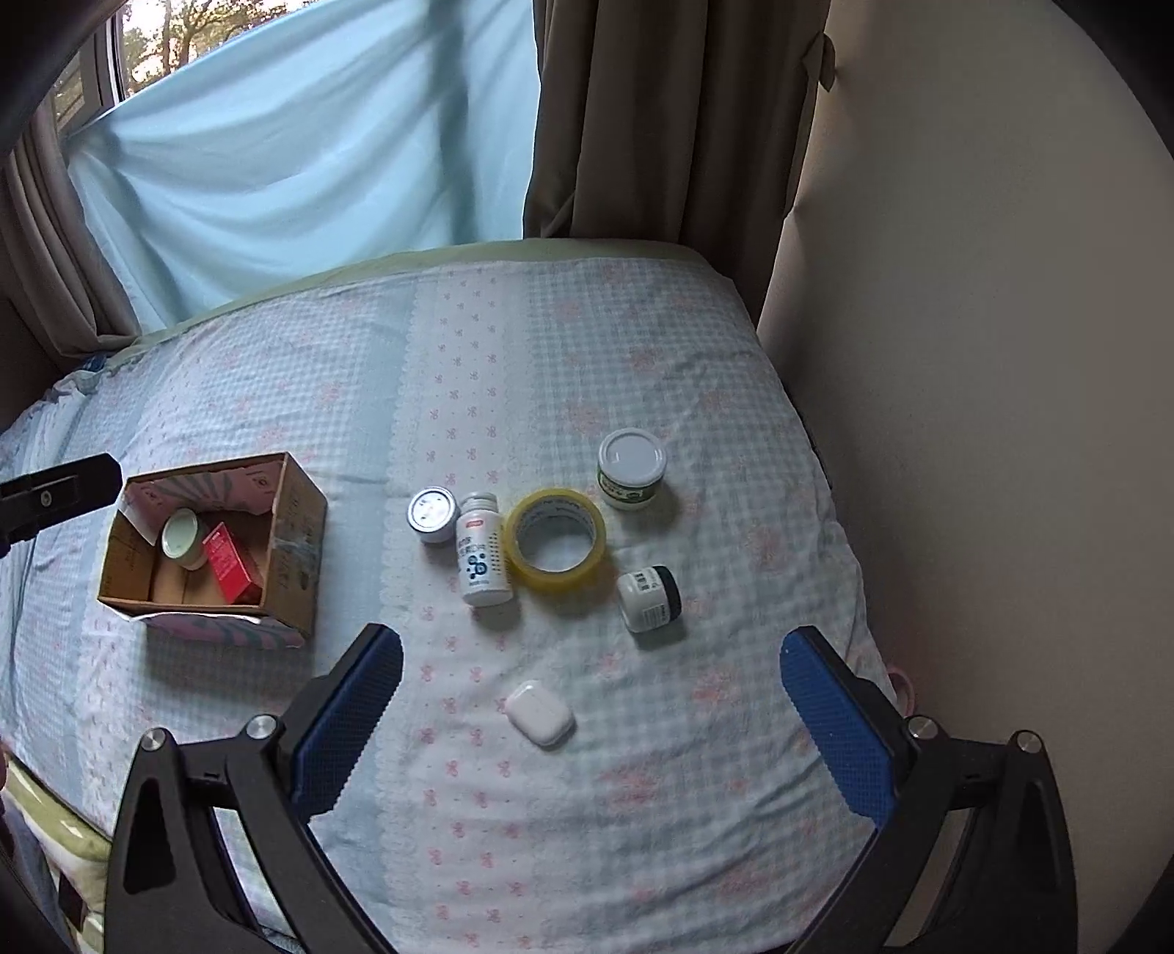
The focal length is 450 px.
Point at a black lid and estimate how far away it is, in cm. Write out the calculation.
Pixel: (662, 571)
Endpoints: (661, 566), (678, 616)
Size in the image = √((678 − 661)² + (616 − 566)²) = 53 px
Physical size ≈ 4.7 cm
Depth = focal length × physical size ÷ size in the image = 450 × 4.7 ÷ 53 = 39.9 cm
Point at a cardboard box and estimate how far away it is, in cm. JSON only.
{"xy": [275, 511], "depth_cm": 34.2}
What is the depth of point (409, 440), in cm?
49.3
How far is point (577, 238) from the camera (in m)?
0.71
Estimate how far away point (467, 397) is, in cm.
52.4
